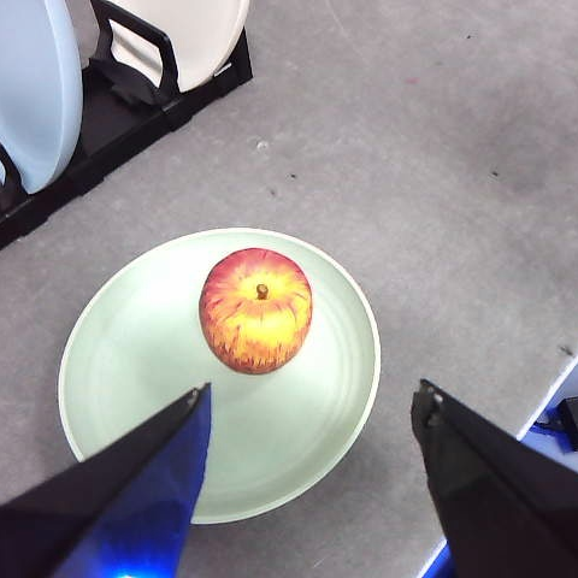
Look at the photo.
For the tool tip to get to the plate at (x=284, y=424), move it 1.8 centimeters to the left, 12.5 centimeters down and 17.3 centimeters forward.
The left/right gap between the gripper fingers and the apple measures 3.2 centimeters to the left.
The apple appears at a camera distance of 32.0 centimeters.
